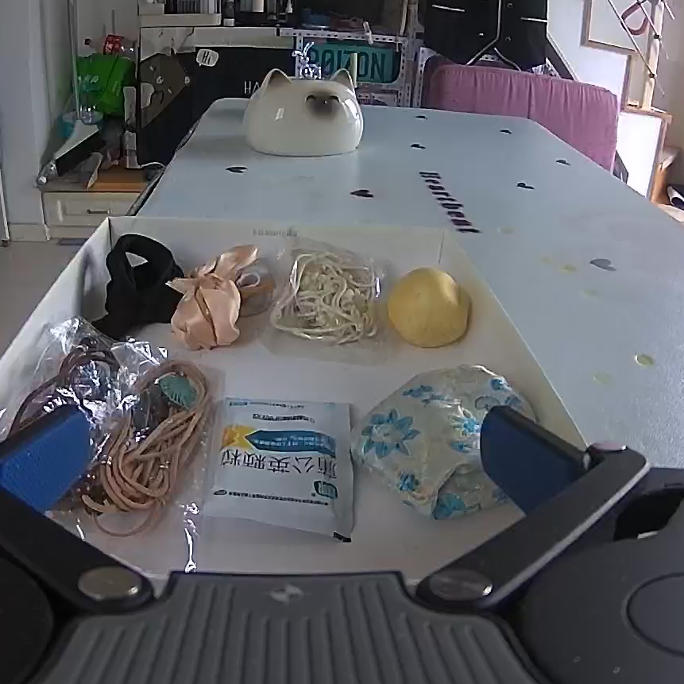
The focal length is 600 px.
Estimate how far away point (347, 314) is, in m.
0.376
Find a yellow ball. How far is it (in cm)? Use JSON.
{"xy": [429, 311], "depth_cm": 36.8}
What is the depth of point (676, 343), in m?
0.405
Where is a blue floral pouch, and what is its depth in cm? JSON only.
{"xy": [420, 440], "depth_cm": 25.6}
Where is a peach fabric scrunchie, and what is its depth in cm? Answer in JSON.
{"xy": [204, 318], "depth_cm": 36.3}
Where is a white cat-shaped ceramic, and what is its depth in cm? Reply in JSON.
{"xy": [292, 117], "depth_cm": 81.0}
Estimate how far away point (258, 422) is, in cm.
29.7
